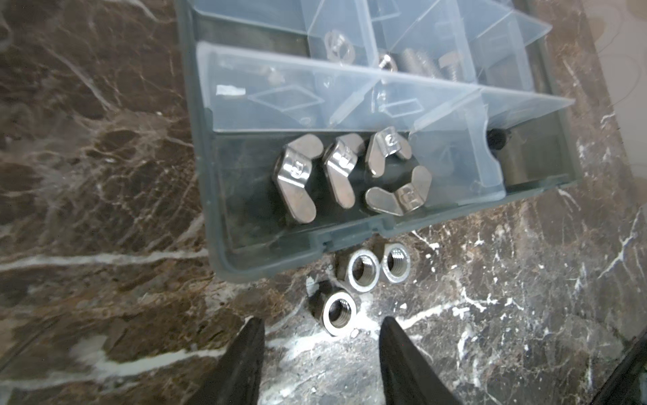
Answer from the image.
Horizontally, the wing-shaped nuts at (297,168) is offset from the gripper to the left.
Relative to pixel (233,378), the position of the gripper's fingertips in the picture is higher.
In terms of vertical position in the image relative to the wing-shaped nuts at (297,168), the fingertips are further down.
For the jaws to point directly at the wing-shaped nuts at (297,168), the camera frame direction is up.
